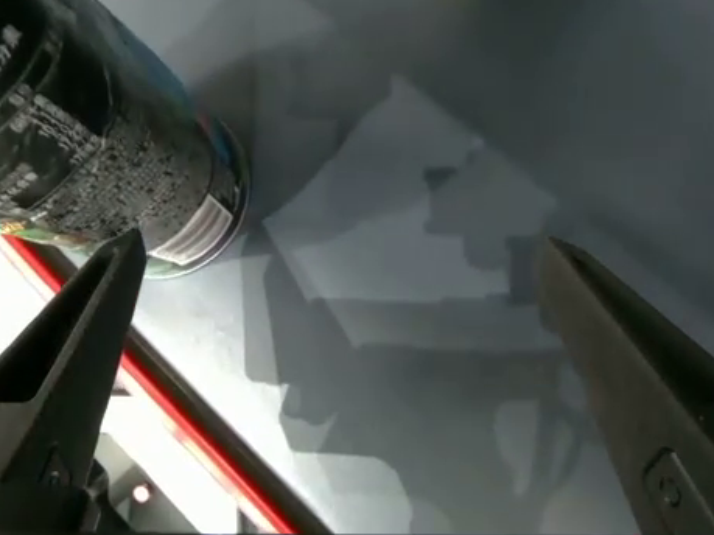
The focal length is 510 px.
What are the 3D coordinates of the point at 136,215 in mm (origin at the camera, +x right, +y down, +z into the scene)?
(-58, -14, 128)

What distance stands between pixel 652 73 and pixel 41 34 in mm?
224

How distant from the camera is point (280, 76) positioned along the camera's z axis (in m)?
0.215

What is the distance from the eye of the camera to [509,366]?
0.653ft

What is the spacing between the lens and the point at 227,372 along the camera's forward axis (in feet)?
0.650

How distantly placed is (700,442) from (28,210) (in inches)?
4.87

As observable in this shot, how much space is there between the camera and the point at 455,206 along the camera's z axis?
0.209 m

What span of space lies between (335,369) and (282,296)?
36mm

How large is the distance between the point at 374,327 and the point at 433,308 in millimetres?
24

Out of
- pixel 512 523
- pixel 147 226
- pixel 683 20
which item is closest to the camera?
pixel 147 226

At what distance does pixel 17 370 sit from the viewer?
0.258 feet

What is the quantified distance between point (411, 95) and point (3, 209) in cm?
16.4

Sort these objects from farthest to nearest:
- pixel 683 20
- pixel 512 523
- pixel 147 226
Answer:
1. pixel 683 20
2. pixel 512 523
3. pixel 147 226

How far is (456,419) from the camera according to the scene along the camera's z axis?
7.69 inches

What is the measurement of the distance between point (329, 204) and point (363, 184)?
1.6 centimetres

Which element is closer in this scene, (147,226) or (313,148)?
(147,226)

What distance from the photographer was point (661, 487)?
0.283 feet

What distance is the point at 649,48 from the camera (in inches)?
8.59

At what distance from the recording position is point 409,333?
20.0 centimetres

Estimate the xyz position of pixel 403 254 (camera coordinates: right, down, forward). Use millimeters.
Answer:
(18, -5, 205)

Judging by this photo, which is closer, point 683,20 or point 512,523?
point 512,523

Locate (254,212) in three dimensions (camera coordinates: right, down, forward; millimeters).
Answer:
(-43, -23, 206)

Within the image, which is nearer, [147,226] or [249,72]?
[147,226]
